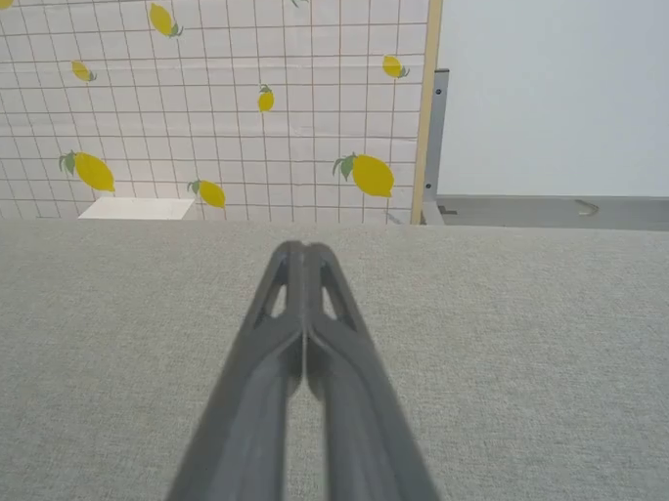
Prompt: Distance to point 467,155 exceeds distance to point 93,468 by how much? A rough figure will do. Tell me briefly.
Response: 873 mm farther.

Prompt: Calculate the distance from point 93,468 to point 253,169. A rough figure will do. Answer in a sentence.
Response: That's roughly 774 mm.

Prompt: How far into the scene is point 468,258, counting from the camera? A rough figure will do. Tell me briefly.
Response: 406 mm from the camera.

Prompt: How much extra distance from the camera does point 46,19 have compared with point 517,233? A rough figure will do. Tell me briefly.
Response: By about 357 mm.

